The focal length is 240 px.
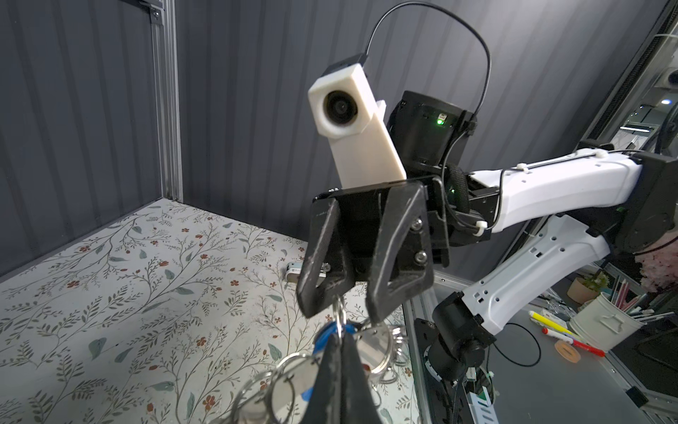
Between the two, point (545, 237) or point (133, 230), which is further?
point (133, 230)

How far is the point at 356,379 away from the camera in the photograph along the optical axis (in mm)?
70

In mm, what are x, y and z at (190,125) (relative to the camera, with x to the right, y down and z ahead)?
(-410, -223, 655)

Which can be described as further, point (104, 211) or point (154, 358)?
point (104, 211)

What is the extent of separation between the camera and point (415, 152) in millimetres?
225

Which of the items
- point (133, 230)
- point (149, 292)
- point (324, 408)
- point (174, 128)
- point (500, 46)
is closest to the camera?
point (324, 408)

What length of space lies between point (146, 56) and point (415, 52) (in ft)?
2.017

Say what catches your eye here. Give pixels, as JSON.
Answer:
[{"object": "blue tag", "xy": [324, 339]}]

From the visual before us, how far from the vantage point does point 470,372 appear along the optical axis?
0.465 m

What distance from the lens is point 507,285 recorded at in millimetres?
369

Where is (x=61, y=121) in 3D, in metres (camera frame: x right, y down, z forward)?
(-0.503, -0.153, 0.430)

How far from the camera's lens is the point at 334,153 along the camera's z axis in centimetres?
17.6

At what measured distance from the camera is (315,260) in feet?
0.451

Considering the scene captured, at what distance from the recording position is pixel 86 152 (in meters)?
0.482

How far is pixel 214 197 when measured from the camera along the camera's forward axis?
2.415ft

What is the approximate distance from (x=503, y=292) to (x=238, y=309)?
1.504ft

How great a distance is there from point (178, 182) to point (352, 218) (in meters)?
0.736

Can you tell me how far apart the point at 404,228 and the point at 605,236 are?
35.3 cm
